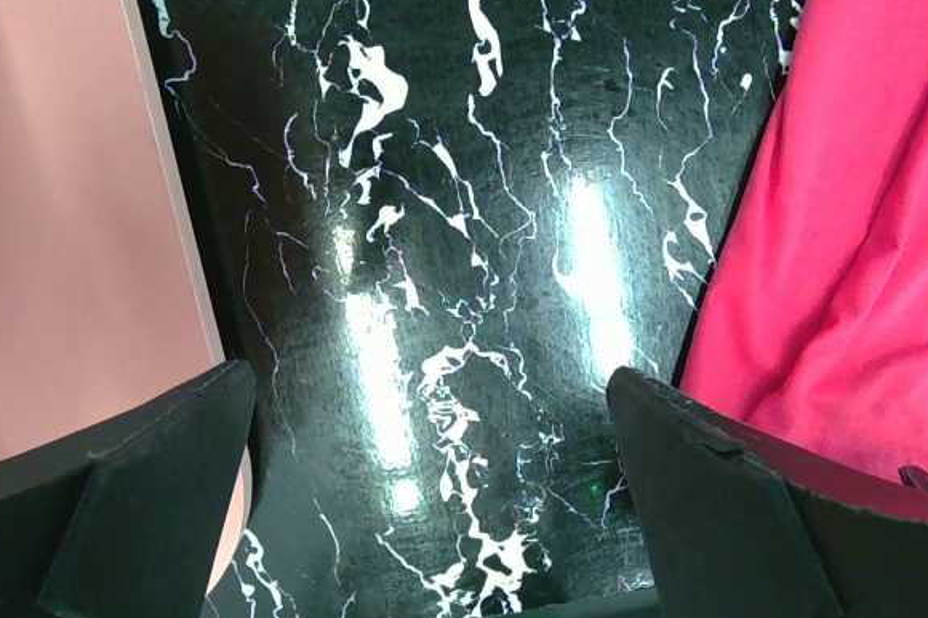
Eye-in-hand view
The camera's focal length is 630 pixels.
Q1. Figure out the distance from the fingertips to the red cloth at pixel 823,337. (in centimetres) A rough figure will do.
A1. 24 centimeters

